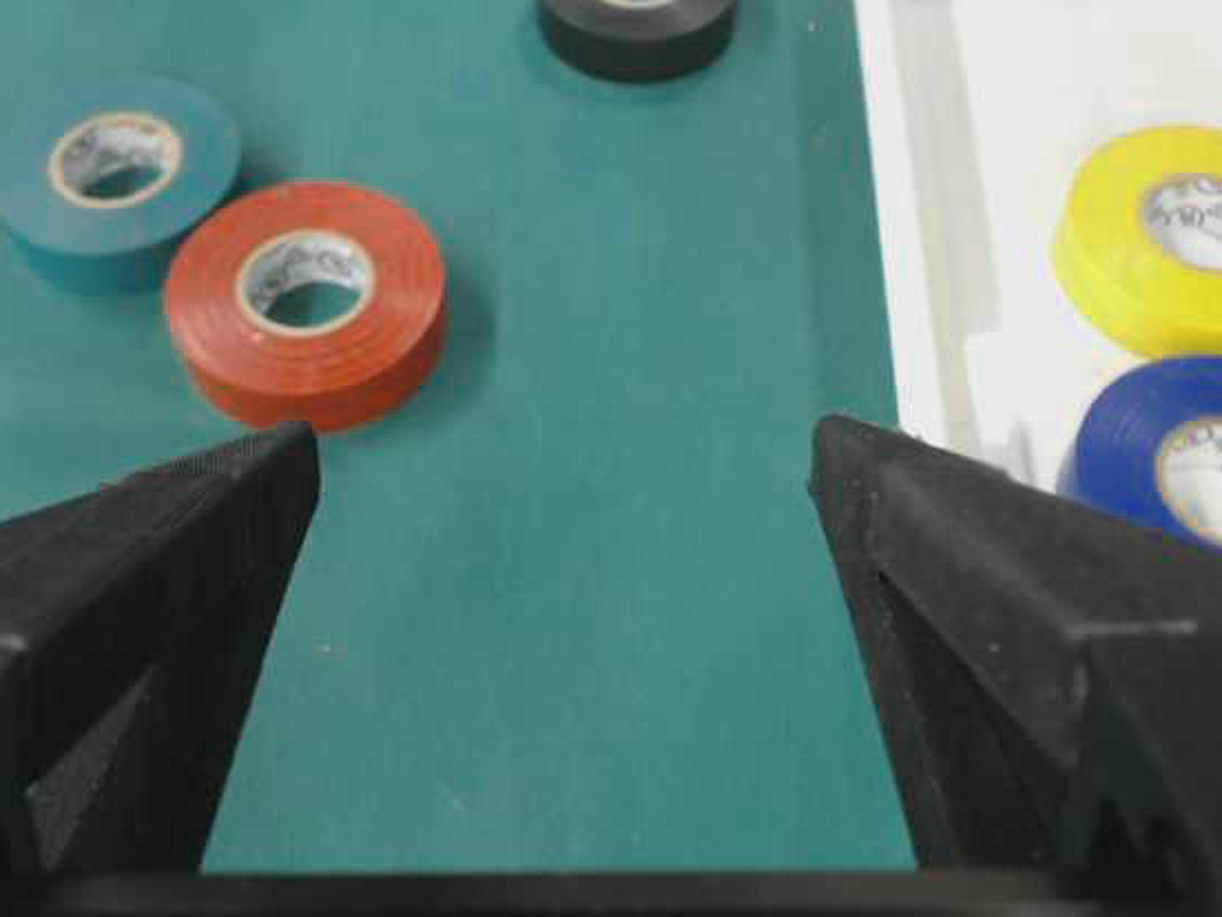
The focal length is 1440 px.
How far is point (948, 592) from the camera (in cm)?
11.0
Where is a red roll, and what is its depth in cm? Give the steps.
Location: (342, 373)
Edge pixels: (167, 306), (443, 306)
Size in the image = 443 - 167 = 276 px
Physical size ≈ 7.1 cm
Distance from the camera = focal length × physical size / size in the image = 1440 × 7.1 / 276 = 37.0 cm
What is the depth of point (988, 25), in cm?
45.9
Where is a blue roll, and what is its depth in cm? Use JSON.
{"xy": [111, 169], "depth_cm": 42.2}
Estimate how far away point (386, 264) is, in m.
0.38
